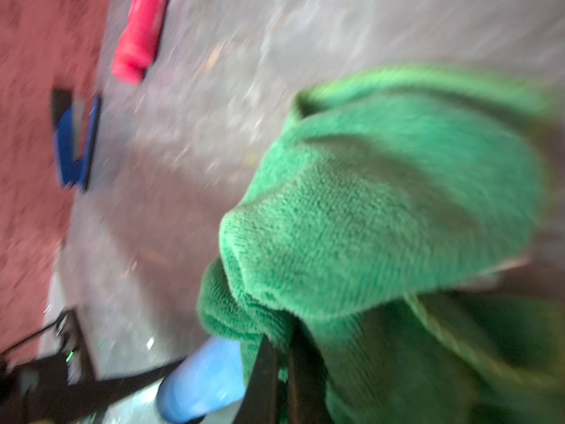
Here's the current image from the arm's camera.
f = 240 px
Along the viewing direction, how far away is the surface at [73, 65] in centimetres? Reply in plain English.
The camera is 45.9 cm from the surface at [73, 65].
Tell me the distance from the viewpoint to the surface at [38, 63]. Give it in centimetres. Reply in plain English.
Somewhere near 42.7 cm.
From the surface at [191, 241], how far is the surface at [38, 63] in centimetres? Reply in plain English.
51.2 cm
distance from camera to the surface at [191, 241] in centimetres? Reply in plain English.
I'd say 19.5 cm.
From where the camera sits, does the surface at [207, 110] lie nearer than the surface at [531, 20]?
No
